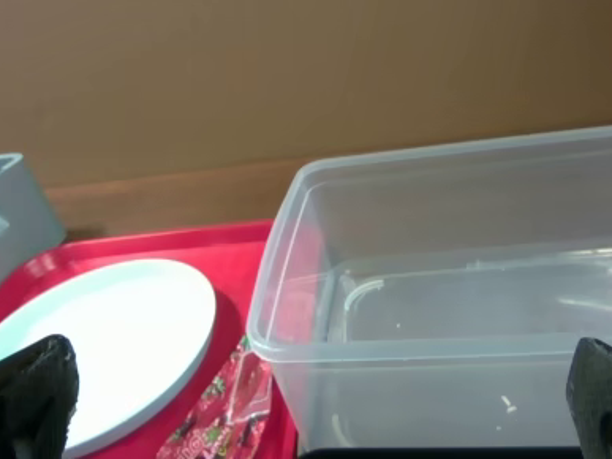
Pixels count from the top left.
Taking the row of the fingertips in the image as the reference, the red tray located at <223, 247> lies above it.
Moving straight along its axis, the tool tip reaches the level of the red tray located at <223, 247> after 0.331 metres.
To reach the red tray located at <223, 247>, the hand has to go left.
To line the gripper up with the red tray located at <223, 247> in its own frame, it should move 0.094 metres to the left and 0.189 metres down.
